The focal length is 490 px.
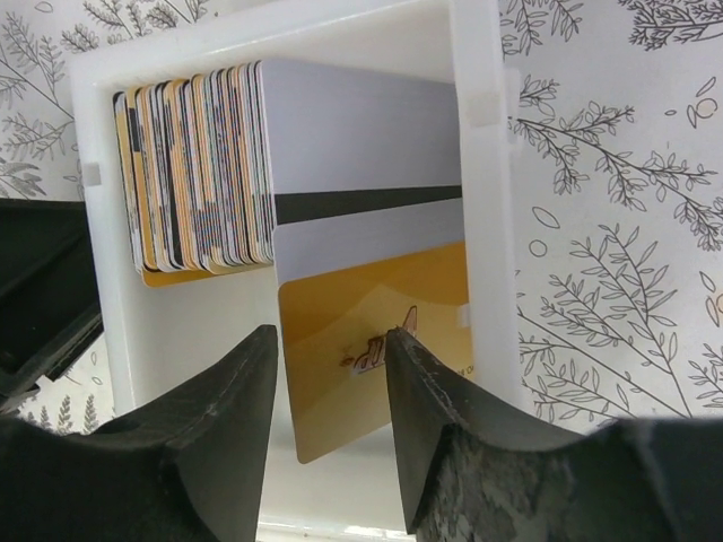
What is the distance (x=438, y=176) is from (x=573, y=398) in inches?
3.85

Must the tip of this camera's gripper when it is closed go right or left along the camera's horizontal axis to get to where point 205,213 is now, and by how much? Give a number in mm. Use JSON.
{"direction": "left", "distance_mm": 34}

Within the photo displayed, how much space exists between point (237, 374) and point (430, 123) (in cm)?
9.7

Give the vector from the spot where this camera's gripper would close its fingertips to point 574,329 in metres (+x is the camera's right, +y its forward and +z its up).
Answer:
(0.087, 0.033, -0.001)

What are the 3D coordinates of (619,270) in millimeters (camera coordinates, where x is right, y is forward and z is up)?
(90, 175, 0)

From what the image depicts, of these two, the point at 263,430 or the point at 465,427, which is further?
the point at 263,430

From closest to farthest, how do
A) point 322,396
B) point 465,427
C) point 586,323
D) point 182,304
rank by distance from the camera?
point 465,427 → point 322,396 → point 182,304 → point 586,323

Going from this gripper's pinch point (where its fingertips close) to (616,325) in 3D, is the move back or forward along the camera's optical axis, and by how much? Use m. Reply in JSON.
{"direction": "forward", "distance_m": 0.028}

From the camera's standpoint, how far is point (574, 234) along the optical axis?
17.8cm

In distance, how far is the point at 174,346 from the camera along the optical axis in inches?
6.06

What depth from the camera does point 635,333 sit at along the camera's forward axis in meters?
0.176

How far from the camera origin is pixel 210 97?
12.8 cm

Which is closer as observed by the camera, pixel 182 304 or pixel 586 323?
pixel 182 304

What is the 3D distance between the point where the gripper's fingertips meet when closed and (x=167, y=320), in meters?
0.053

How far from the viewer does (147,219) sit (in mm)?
137

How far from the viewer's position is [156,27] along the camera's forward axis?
8.47 inches

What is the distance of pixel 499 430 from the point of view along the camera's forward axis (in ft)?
0.239

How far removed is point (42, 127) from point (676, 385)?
30.4 centimetres

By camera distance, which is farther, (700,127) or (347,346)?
(700,127)

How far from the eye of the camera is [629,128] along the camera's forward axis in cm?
16.9

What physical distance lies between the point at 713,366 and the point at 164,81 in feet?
0.648

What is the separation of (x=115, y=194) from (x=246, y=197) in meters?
0.043

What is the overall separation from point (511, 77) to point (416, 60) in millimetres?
57

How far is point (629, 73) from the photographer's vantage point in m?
0.167

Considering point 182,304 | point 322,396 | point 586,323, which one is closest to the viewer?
point 322,396

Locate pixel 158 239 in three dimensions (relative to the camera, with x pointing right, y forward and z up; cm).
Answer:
(-5.8, 13.7, 0.9)

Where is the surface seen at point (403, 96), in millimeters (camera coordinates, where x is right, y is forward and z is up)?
(12, 145, 51)
